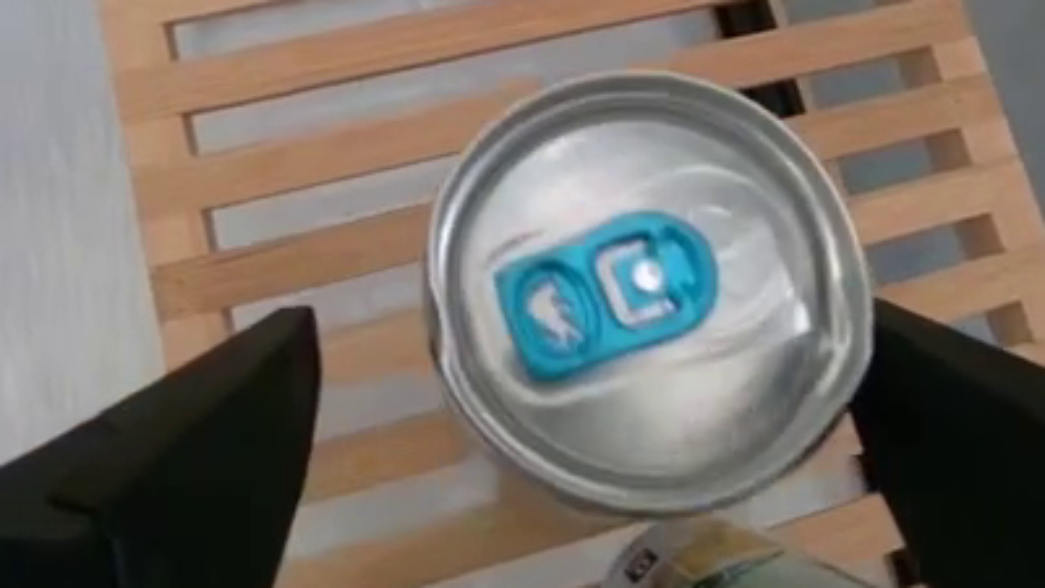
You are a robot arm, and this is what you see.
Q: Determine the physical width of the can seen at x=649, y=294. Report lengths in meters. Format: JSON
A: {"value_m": 0.048}
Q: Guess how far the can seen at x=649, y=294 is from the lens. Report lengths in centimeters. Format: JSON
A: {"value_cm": 9.3}
